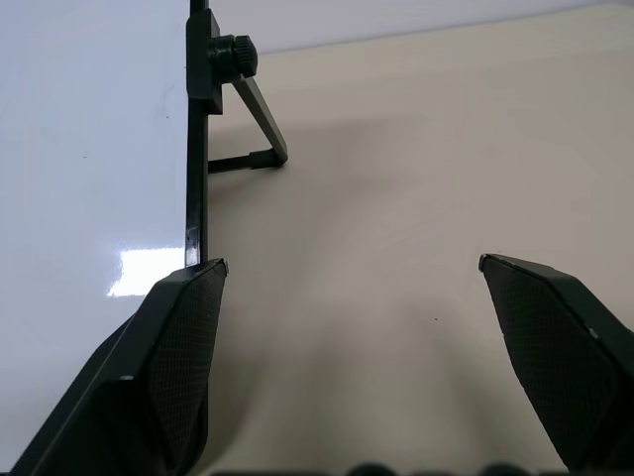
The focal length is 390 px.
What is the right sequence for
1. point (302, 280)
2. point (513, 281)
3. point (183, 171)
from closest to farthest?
1. point (513, 281)
2. point (183, 171)
3. point (302, 280)

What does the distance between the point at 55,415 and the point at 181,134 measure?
9.9cm

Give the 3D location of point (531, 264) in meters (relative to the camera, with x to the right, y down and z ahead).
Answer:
(0.050, 0.006, 0.087)

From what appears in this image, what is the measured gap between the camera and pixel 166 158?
132 mm

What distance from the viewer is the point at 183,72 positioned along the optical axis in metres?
0.141

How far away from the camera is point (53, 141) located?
0.137 meters

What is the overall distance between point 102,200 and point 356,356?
0.357ft

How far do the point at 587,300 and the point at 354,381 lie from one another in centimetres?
9.6

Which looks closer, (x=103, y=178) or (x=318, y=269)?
(x=103, y=178)

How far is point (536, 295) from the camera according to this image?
7.8cm

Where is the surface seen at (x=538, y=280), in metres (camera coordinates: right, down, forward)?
(0.045, 0.008, 0.077)

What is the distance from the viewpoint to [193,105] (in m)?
0.137

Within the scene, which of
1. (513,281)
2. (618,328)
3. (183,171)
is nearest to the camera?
(618,328)

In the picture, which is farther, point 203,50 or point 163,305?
point 203,50

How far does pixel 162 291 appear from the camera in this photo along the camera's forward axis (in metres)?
0.074

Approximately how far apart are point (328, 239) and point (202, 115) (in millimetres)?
91

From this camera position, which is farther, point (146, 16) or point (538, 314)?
point (146, 16)

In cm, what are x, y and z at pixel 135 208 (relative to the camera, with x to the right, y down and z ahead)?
(-5.8, -0.9, 12.7)

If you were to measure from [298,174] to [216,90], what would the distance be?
0.101 m

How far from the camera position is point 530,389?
8.1cm

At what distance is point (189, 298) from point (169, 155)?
0.242ft

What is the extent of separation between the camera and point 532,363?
8.0cm

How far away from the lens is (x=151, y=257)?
121 millimetres
